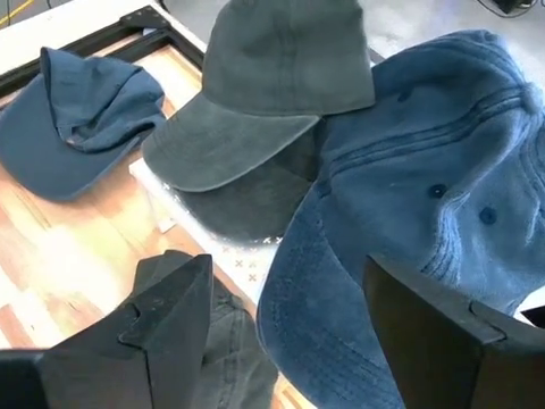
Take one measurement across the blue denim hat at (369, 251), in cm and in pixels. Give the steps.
True size ≈ 20.7 cm
Endpoints: (262, 342), (543, 106)
Size in the image = √((543 − 262)² + (342 − 106)²) = 367 px
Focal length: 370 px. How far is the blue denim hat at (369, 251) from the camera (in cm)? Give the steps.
Depth = focal length × true size ÷ size in the image = 370 × 20.7 ÷ 367 = 20.9 cm
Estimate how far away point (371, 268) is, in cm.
9.8
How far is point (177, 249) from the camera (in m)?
0.443
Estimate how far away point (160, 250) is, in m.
0.441
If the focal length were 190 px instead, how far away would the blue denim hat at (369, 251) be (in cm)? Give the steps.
Depth = focal length × true size ÷ size in the image = 190 × 20.7 ÷ 367 = 10.7 cm
